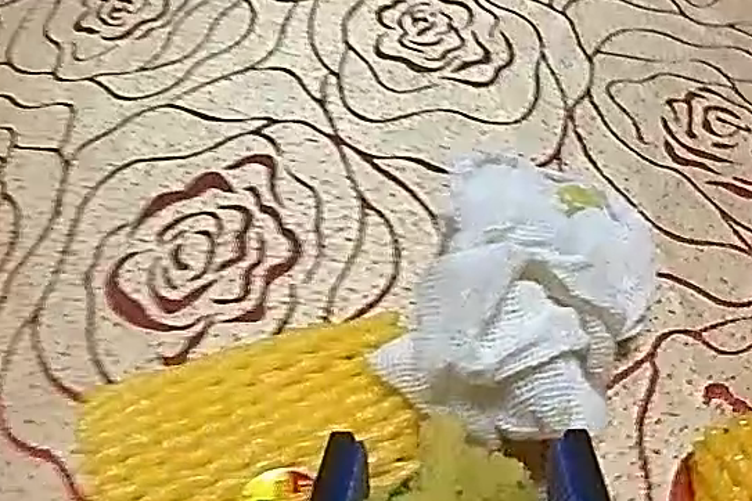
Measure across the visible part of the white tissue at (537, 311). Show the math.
Actual size ≈ 4.1 cm
Edges: (428, 266), (617, 345)
Size in pixels = √((617 - 428)² + (345 - 266)²) = 205 px
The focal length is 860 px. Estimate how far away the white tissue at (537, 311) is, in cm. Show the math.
Depth = focal length · actual size / size in pixels = 860 · 4.1 / 205 = 17.2 cm
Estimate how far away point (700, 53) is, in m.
0.316
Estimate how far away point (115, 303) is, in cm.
21.5
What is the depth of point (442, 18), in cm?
33.5
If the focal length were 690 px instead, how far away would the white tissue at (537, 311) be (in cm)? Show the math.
Depth = focal length · actual size / size in pixels = 690 · 4.1 / 205 = 13.8 cm
